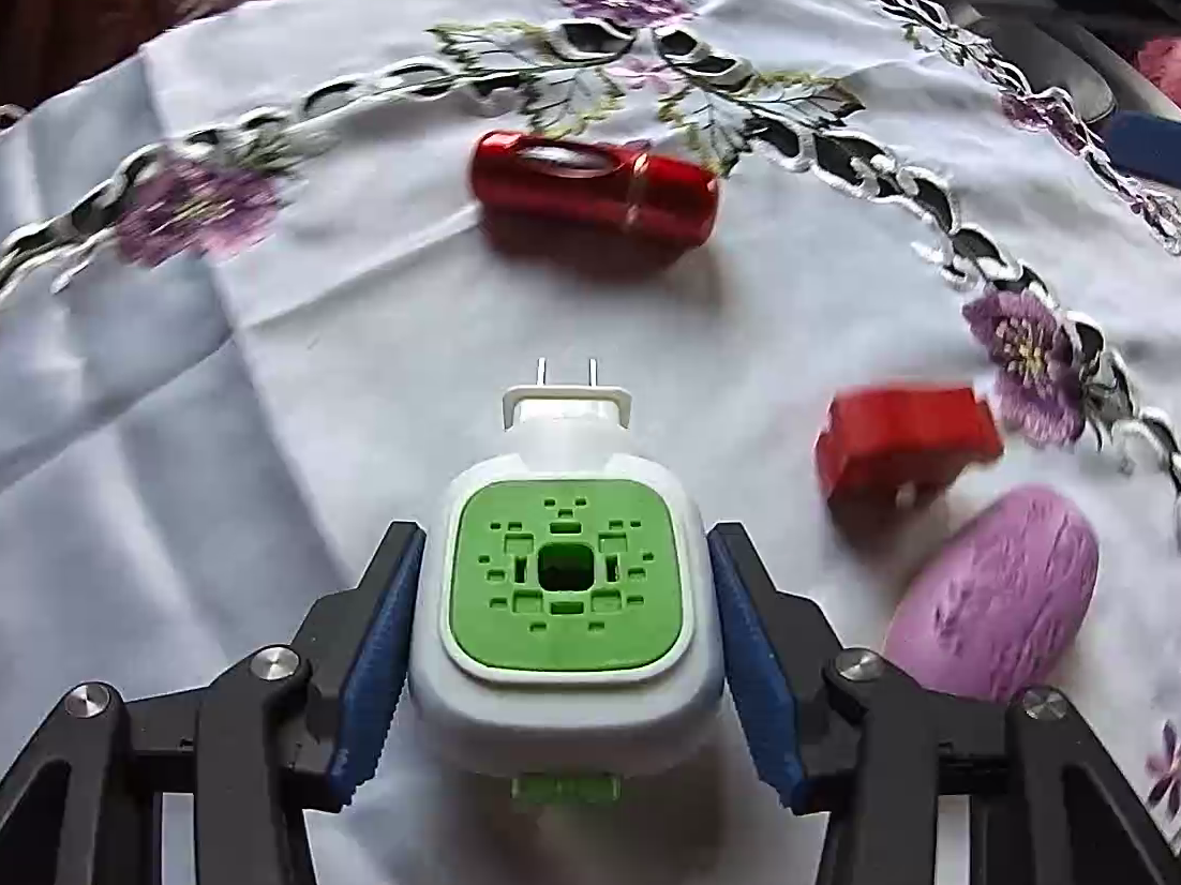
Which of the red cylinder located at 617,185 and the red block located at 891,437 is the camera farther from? My answer is the red cylinder.
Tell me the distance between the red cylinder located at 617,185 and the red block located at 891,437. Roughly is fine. 0.10 metres or so.
